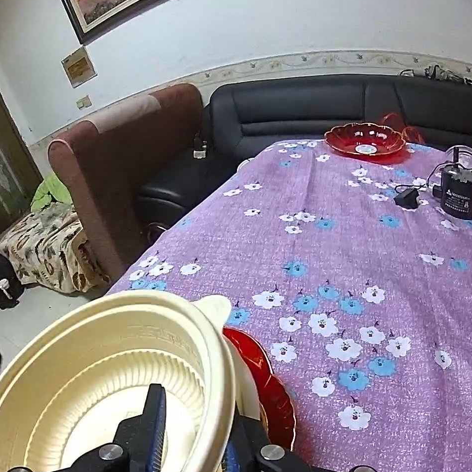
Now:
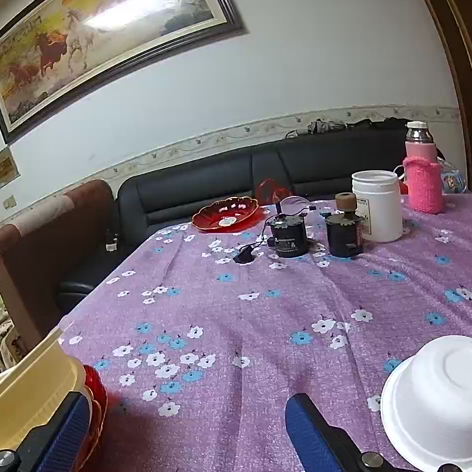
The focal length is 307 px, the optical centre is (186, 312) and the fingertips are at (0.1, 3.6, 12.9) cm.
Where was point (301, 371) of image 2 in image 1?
out of view
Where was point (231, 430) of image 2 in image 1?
[436, 468]
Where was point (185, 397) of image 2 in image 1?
[376, 401]
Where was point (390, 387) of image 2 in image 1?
out of view
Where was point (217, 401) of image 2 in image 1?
[422, 419]
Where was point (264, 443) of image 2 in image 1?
out of view
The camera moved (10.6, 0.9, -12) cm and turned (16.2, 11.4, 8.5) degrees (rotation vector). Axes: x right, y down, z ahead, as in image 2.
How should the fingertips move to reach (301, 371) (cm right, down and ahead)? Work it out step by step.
Match in image 1: out of view, so can't triangulate
Estimated depth ≈ 27.0 cm
Right of the camera ≈ 10.8 cm
Down from the camera ≈ 5.6 cm
Offset = (right, down, depth) − fingertips = (10.8, 5.6, 27.0) − (0.1, 3.6, 12.9) = (10.7, 2.0, 14.1) cm
If I closed now, would that point be between the fingertips? no
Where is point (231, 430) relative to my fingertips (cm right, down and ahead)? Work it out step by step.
Match in image 1: (436, 468)
Lens distortion: too large to triangulate
Estimated depth ≈ 24.2 cm
Right of the camera ≈ 3.7 cm
Down from the camera ≈ 9.9 cm
Offset = (right, down, depth) − fingertips = (3.7, 9.9, 24.2) − (0.1, 3.6, 12.9) = (3.6, 6.3, 11.3) cm
If I closed now, would that point be between the fingertips? no
